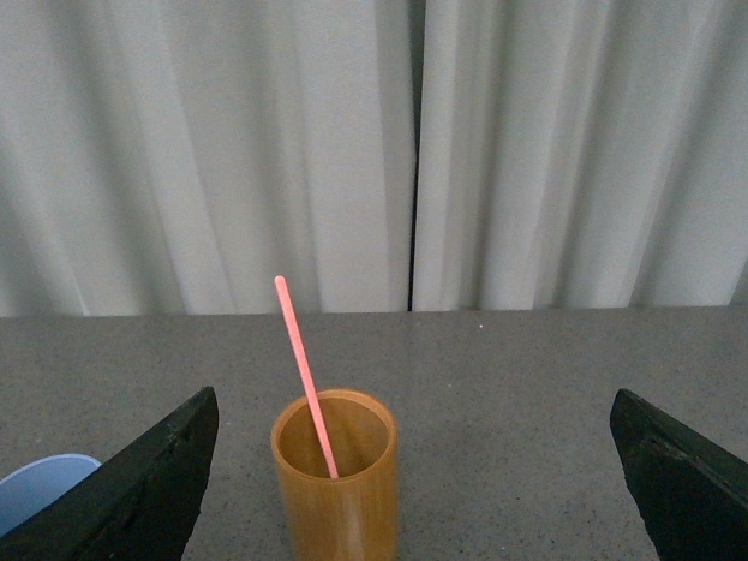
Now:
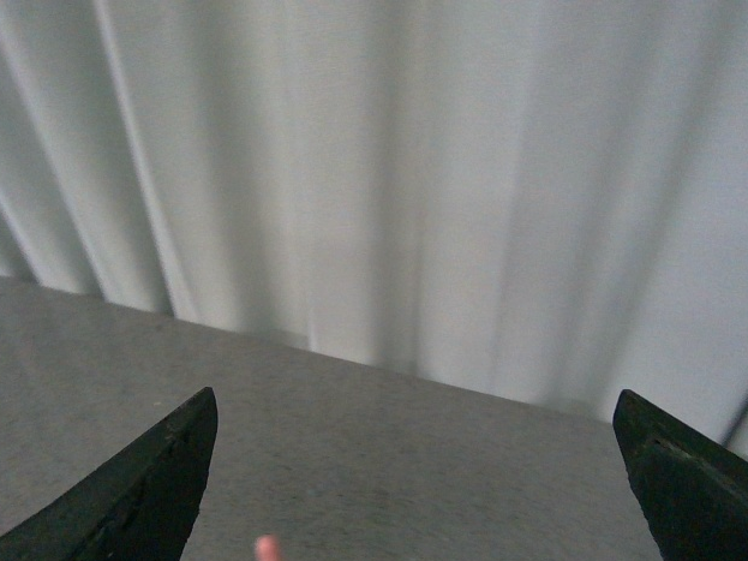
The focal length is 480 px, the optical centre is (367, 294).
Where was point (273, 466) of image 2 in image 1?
[39, 394]
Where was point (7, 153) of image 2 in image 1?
out of view
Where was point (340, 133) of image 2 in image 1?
[51, 112]
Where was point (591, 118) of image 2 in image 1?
[227, 81]
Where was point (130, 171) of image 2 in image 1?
out of view
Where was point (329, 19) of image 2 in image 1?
[13, 18]
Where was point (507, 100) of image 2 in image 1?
[163, 71]
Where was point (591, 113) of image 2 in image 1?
[226, 77]
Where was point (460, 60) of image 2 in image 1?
[126, 46]
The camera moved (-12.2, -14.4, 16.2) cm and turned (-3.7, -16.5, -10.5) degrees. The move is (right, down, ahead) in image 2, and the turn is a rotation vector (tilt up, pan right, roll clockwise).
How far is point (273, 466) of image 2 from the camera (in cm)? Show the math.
Same point in image 1: (39, 394)
Lens distortion: small
With the camera's turn undone = (39, 394) rotated by (3.7, 16.5, 10.5) degrees = (206, 310)
Shift in y = 310 - 466 = -156 px
Pixels from centre = 310 - 294 = 16 px
Depth = (focal length * move down - pixels from centre * move ahead) / shift = (480 * (-14.4) - 16 * 16.2) / (-156) = (-6912 - 259.2) / (-156) = -7171.2 / (-156) = 46.0 cm
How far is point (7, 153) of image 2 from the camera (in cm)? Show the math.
Same point in image 1: out of view, so can't triangulate
Estimated depth: about 58.4 cm
